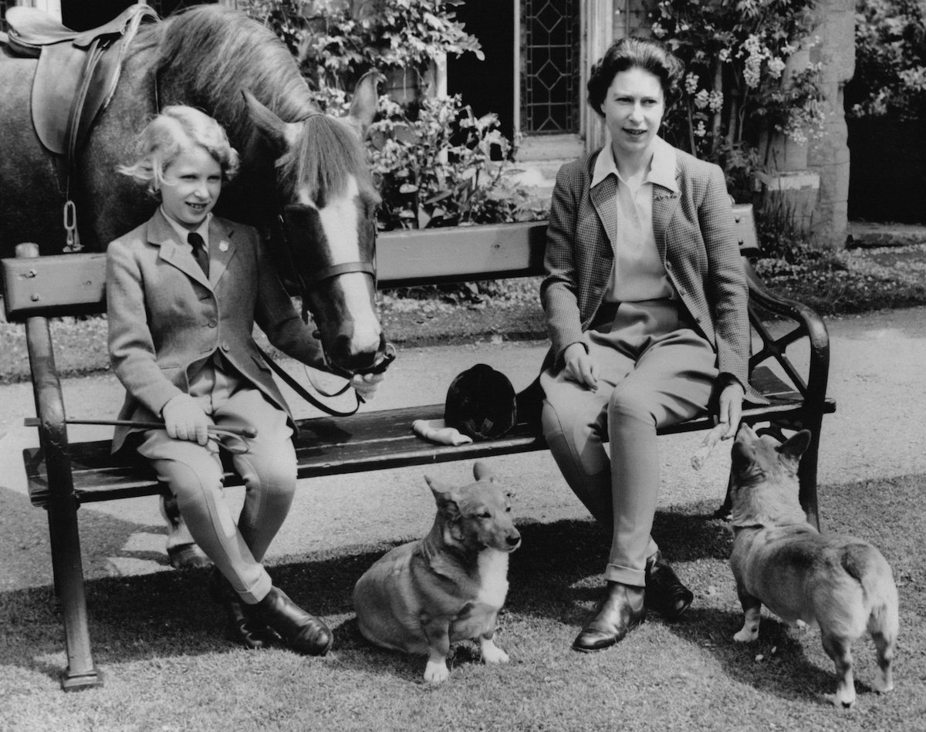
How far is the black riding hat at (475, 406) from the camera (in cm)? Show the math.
Endpoints: (480, 363), (480, 440)
Real size: about 26.3 cm
Size in pixels = 440 - 363 = 77 px
Focal length: about 1170 px
Depth = focal length * real size / size in pixels = 1170 * 26.3 / 77 = 399.6 cm
